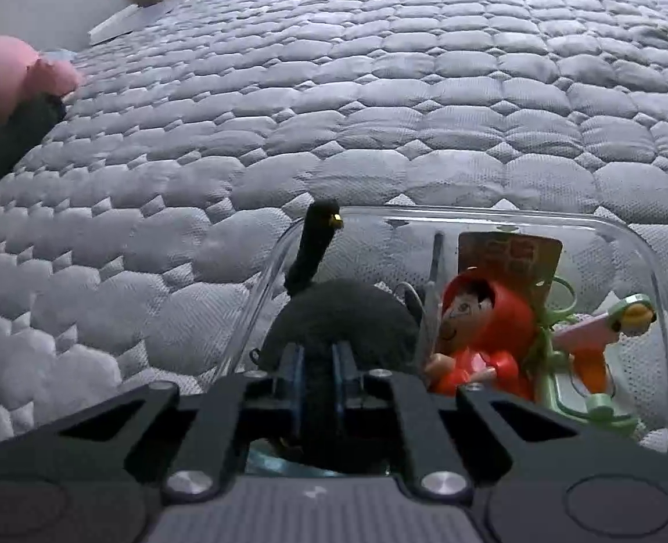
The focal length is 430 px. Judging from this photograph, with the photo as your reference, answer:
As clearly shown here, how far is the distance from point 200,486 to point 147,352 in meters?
0.223

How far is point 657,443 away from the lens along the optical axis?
153 mm

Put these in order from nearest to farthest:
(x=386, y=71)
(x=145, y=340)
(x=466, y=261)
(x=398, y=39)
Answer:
(x=466, y=261), (x=145, y=340), (x=386, y=71), (x=398, y=39)

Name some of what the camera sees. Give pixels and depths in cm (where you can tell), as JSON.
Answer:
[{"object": "clear glass container", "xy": [601, 265]}, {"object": "grey quilted mattress", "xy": [432, 96], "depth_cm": 38.4}, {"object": "black fluffy toy", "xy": [344, 310], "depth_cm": 14.7}]

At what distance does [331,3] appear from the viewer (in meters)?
0.670

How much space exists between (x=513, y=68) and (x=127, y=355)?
447 millimetres

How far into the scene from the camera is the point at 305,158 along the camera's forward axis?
1.154ft

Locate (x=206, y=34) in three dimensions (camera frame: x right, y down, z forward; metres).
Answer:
(-0.245, -0.460, 0.724)

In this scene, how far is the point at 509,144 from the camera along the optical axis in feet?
1.025

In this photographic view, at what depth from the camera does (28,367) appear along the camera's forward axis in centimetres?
26.1

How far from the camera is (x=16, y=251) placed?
369 mm

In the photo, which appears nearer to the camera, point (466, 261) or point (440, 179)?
point (466, 261)

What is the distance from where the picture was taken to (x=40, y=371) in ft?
0.839

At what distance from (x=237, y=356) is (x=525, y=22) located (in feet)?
1.830

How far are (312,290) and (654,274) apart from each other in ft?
0.690

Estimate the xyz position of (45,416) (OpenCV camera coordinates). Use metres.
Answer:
(-0.190, 0.099, 0.230)

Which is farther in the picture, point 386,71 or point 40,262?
point 386,71

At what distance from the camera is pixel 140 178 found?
0.391 metres
